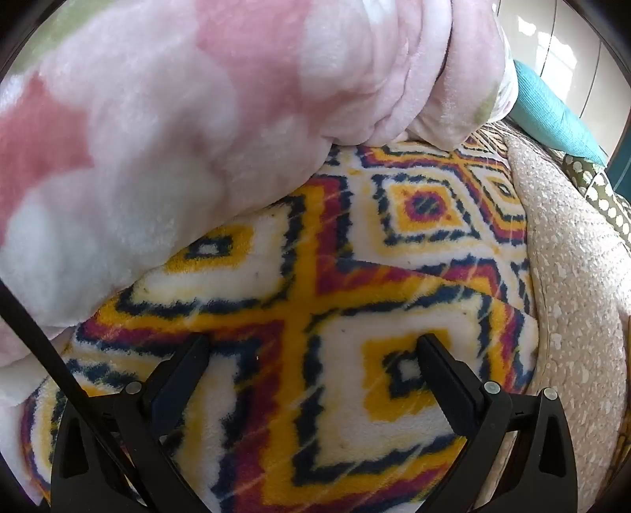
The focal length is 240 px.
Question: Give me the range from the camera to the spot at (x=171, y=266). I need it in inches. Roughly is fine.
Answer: 5 inches or so.

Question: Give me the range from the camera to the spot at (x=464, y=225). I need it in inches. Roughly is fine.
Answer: 6 inches or so.

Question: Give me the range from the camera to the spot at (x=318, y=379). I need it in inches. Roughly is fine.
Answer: 4 inches or so.

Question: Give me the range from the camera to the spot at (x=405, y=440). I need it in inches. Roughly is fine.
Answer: 3 inches or so.

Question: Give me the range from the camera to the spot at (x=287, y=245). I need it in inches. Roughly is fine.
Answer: 5 inches or so.

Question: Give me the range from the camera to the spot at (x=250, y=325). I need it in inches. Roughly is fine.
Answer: 4 inches or so.

